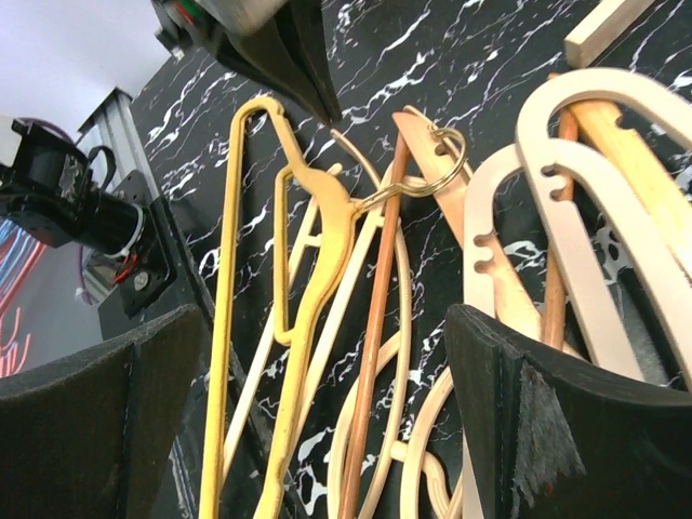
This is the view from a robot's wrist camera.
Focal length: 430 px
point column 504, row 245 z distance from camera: 10.3 in
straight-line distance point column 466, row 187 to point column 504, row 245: 1.7 in
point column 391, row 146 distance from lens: 13.3 in
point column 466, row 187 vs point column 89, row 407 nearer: Point column 89, row 407
